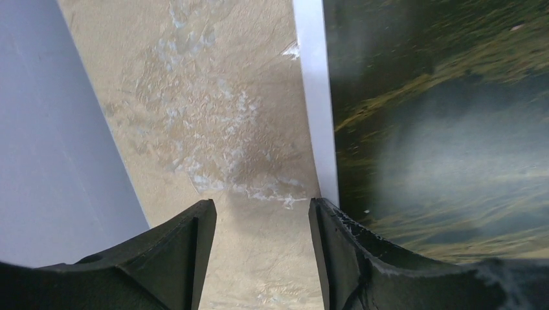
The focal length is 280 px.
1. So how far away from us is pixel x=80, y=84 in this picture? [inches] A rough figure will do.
7 in.
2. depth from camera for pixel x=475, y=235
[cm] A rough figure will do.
13 cm.
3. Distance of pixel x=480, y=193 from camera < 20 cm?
Yes.
